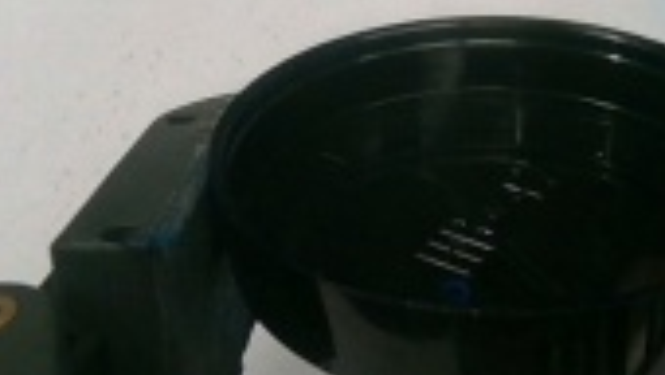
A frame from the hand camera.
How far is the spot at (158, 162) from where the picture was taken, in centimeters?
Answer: 9.2
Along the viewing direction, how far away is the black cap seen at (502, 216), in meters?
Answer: 0.100
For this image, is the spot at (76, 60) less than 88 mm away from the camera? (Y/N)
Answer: N
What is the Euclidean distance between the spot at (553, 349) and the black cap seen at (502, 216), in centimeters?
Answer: 3.2
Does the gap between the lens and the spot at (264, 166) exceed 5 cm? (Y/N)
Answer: Y
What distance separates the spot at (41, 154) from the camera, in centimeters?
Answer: 19.2
